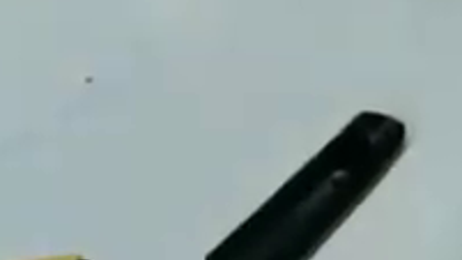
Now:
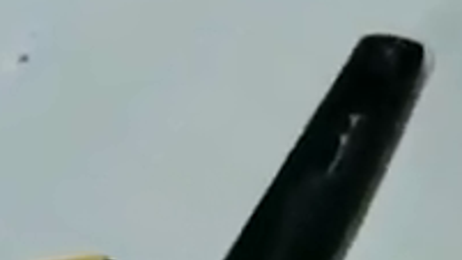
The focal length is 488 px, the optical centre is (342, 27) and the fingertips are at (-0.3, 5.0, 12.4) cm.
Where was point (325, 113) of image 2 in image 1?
[316, 163]
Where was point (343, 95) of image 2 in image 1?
[335, 152]
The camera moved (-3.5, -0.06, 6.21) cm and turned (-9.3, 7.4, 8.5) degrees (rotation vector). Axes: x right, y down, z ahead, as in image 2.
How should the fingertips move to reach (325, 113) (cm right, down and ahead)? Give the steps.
Match in image 1: (316, 163)
Lens distortion: small
With the camera's turn undone = (316, 163) rotated by (9.3, -7.4, -8.5) degrees = (268, 89)
Disparity in x = 268 - 325 = -57 px
Pixels from centre = 268 - 342 = -74 px
Depth = (focal length * move right - pixels from centre * move ahead) / disparity = (488 * (-3.5) - (-74) * 6.21) / (-57) = (-1708 - (-459.54)) / (-57) = -1248.46 / (-57) = 21.9 cm
Right of the camera = (x - centre x) * depth / focal length = (325 - 342) * 21.9 / 488 = -0.8 cm
Down from the camera = (y - centre y) * depth / focal length = (113 - 27) * 21.9 / 488 = 3.9 cm
From the fingertips = (right, down, depth) - fingertips = (-0.8, 3.9, 21.9) - (-0.3, 5.0, 12.4) = (-0.5, -1.1, 9.5) cm
If I closed now, would that point be between the fingertips? no
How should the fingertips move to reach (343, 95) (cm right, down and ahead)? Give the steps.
Match in image 1: (335, 152)
Lens distortion: small
With the camera's turn undone = (335, 152) rotated by (9.3, -7.4, -8.5) degrees = (285, 75)
Disparity in x = 285 - 343 = -58 px
Pixels from centre = 285 - 342 = -57 px
Depth = (focal length * move right - pixels from centre * move ahead) / disparity = (488 * (-3.5) - (-57) * 6.21) / (-58) = (-1708 - (-353.97)) / (-58) = -1354.03 / (-58) = 23.3 cm
Right of the camera = (x - centre x) * depth / focal length = (343 - 342) * 23.3 / 488 = 0.0 cm
Down from the camera = (y - centre y) * depth / focal length = (95 - 27) * 23.3 / 488 = 3.2 cm
From the fingertips = (right, down, depth) - fingertips = (0.0, 3.2, 23.3) - (-0.3, 5.0, 12.4) = (0.3, -1.8, 10.9) cm
If I closed now, would that point be between the fingertips? no
